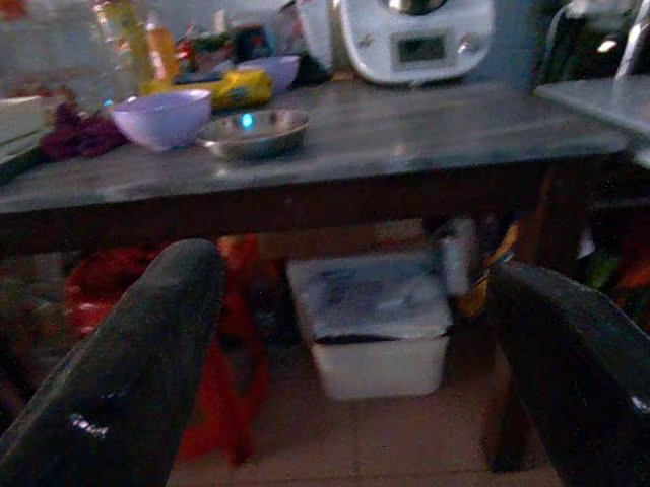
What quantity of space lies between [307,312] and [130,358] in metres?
0.91

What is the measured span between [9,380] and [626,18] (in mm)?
1542

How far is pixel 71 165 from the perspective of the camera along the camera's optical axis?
1.877 ft

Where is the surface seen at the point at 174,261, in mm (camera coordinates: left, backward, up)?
(32, -86, -4)

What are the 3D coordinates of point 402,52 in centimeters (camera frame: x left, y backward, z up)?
(-13.9, -77.2, 35.8)

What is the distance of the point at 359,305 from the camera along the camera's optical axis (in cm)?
94.0

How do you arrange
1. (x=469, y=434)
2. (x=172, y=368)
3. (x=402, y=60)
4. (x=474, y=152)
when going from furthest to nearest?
(x=469, y=434) → (x=402, y=60) → (x=474, y=152) → (x=172, y=368)

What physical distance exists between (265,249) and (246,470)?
51.0cm

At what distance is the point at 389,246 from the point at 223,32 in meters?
0.63

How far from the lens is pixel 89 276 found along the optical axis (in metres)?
0.79

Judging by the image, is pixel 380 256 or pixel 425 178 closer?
pixel 425 178

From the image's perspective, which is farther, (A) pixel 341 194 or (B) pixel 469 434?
(B) pixel 469 434

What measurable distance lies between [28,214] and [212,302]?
0.52 metres

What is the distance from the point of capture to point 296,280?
1.07 m

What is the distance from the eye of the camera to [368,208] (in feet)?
1.66

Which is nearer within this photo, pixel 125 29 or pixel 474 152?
pixel 474 152

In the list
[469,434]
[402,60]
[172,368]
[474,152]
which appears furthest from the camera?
[469,434]

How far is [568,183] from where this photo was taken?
1.594 ft

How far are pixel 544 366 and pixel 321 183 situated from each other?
0.41 metres

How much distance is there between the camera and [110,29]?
90.8 centimetres

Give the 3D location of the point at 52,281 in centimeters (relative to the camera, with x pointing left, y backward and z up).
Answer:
(67.3, -100.1, -9.4)

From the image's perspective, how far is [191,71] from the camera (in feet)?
2.96

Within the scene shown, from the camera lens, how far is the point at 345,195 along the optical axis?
486 millimetres
